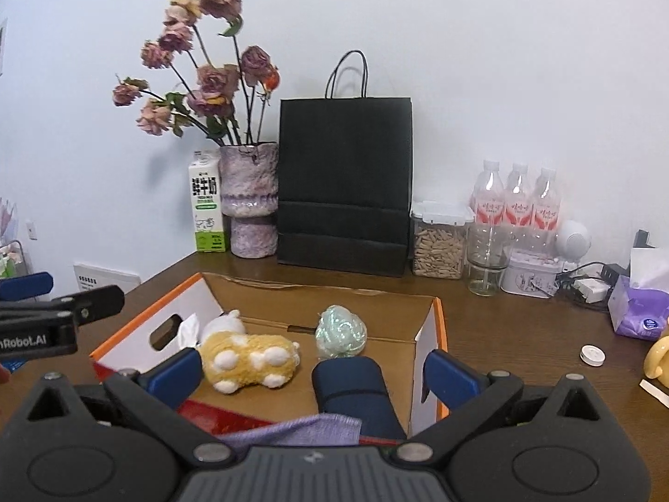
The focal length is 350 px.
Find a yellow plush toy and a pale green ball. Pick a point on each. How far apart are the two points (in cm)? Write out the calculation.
Yellow plush toy: at (247, 359), depth ≈ 34.0 cm
Pale green ball: at (341, 337), depth ≈ 37.5 cm
Gap across the image ≈ 9.9 cm
Depth gap = 37.5 − 34.0 = 3.5 cm
Distance = √(gap across the image² + depth gap²) = √(9.9² + 3.5²) = 10.5 cm
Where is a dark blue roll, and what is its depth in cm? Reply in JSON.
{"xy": [352, 387], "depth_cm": 31.4}
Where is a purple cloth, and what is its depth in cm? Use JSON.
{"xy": [296, 431], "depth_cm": 20.5}
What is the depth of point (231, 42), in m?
0.67
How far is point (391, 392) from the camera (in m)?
0.35
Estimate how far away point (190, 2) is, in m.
0.46
